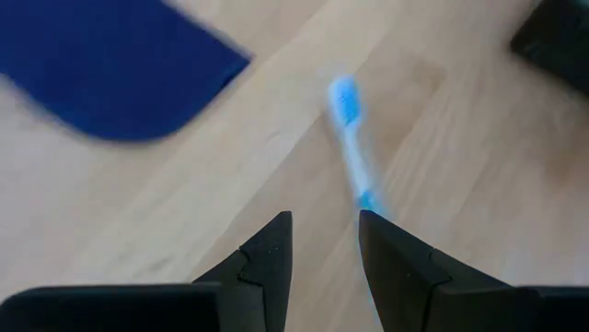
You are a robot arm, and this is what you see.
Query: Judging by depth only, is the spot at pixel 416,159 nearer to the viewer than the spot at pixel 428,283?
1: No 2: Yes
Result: 1
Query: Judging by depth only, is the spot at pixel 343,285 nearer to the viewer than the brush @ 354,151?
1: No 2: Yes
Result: 2
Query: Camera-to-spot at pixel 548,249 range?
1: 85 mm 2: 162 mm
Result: 2
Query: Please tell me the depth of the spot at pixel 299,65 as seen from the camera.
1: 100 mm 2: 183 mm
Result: 2
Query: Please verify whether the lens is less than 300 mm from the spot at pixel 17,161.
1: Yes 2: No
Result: 1
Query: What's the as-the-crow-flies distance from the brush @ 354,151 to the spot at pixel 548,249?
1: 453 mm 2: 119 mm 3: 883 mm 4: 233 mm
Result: 2
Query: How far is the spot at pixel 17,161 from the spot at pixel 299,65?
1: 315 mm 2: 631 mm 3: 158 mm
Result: 3
